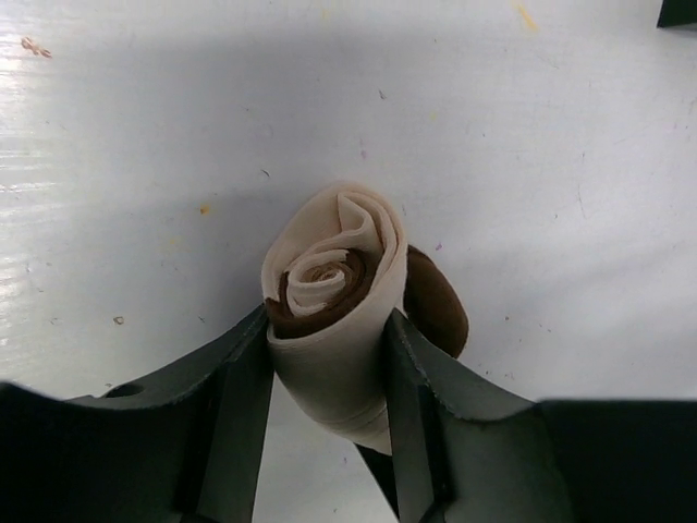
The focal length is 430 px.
Tell the distance of the fingers tips to the cream sock at 337,288. Report lengths in cm. Answer in JSON.
Answer:
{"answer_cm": 1.9}
